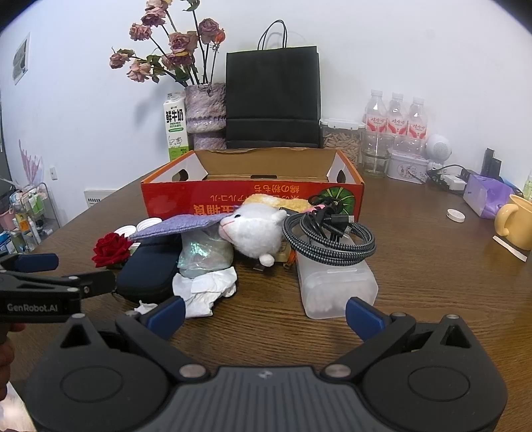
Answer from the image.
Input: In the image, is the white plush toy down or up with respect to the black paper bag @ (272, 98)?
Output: down
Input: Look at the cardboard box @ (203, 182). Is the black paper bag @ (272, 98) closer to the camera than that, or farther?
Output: farther
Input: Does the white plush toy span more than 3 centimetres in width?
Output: yes
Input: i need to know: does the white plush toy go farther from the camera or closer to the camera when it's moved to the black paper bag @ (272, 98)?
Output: farther
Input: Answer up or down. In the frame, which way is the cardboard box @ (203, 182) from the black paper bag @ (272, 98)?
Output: down
